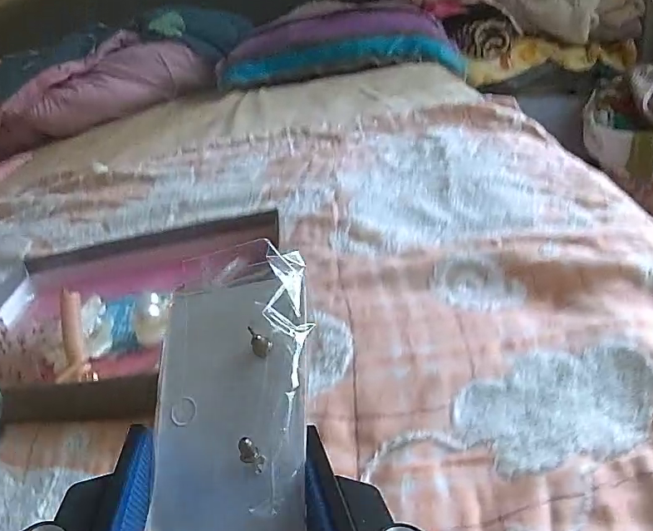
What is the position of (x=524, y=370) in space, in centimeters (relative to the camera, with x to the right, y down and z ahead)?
(13.0, 6.3, 30.7)

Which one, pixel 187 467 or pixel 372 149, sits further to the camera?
pixel 372 149

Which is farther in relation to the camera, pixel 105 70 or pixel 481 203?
pixel 105 70

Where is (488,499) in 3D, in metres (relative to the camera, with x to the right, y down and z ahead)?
(0.089, 0.117, 0.237)

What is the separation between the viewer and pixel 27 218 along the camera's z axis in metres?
0.729

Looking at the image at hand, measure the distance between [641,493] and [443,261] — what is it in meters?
0.244

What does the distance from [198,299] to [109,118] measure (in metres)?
1.424

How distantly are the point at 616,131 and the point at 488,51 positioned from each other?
1.572 feet

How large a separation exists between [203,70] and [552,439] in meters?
1.367

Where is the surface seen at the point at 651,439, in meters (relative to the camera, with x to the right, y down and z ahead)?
(0.200, 0.093, 0.246)

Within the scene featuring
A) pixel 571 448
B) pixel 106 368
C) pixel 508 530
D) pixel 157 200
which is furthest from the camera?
pixel 157 200

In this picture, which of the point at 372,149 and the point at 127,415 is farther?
the point at 372,149

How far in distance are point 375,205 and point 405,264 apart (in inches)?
5.30

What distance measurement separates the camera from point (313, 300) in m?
0.403

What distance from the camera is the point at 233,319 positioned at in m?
0.125

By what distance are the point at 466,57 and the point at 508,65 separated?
5.75 inches

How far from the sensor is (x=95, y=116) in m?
1.329

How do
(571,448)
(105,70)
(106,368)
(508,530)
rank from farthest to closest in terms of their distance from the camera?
(105,70) > (106,368) > (571,448) > (508,530)

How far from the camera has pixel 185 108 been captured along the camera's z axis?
125.3cm

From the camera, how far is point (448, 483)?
0.820 feet

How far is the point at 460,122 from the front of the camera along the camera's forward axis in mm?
745

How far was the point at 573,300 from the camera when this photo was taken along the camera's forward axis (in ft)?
1.179

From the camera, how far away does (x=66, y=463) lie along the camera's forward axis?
28.9cm
